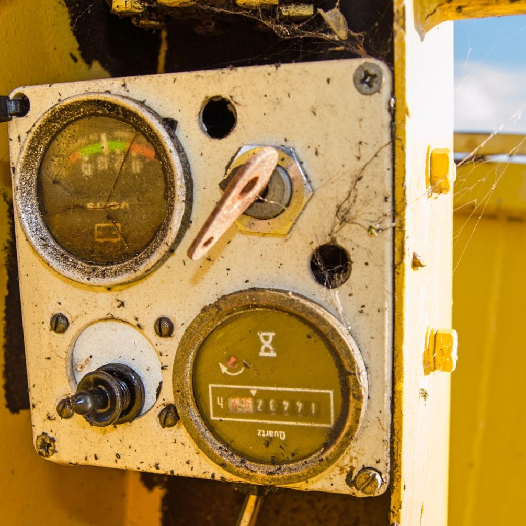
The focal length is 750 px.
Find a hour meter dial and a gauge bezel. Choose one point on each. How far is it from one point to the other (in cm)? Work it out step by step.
Hour meter dial: pixel (270, 385), depth: about 21.4 cm
Gauge bezel: pixel (335, 346), depth: about 20.5 cm
Difference in the image plane: about 2.1 cm
Depth difference = 21.4 - 20.5 = 0.9 cm
Straight-line distance = sqrt(difference in the image plane^2 + depth difference^2) = sqrt(2.1^2 + 0.9^2) = 2.3 cm
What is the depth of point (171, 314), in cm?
22.4
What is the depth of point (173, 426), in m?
0.227
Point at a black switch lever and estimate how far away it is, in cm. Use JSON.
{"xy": [106, 396], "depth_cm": 22.3}
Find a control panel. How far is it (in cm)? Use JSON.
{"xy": [210, 273], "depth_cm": 21.7}
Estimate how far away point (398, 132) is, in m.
0.194
